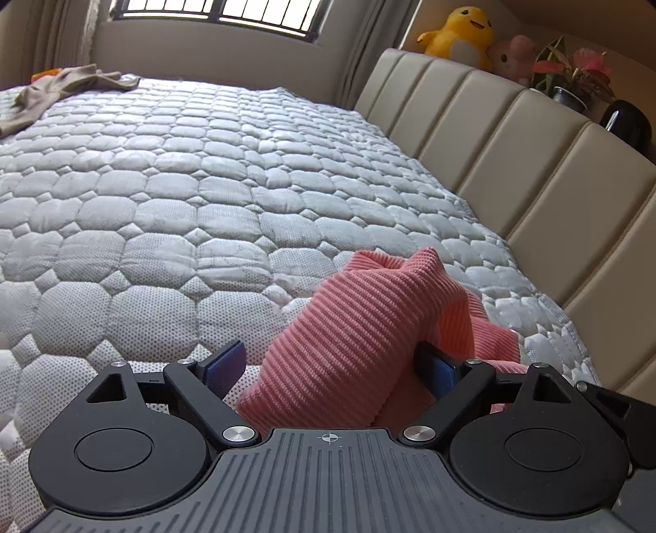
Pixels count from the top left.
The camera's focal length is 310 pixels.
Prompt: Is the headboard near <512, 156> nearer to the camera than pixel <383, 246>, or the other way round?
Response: It's pixel <383, 246>.

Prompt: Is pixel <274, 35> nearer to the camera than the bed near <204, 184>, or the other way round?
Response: It's the bed near <204, 184>.

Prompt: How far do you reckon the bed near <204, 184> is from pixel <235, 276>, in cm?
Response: Roughly 16.8 centimeters in a straight line.

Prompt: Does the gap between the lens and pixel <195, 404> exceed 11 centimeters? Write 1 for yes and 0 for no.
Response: 0

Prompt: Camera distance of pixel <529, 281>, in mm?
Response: About 470 millimeters.

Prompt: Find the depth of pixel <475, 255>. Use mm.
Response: 453 millimeters.

